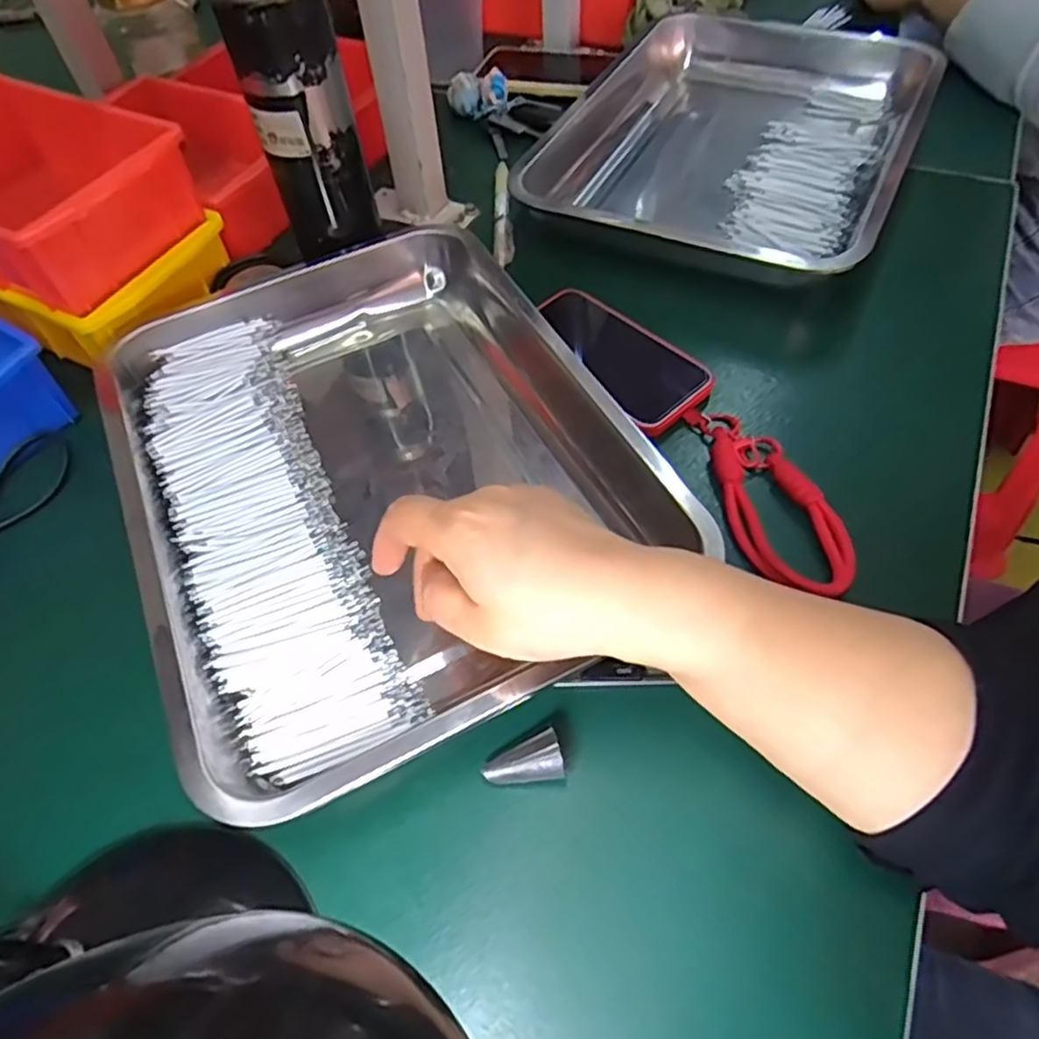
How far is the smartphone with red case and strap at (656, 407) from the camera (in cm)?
42.8
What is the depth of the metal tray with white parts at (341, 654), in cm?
41.2
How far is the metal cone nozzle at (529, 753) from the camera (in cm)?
31.0
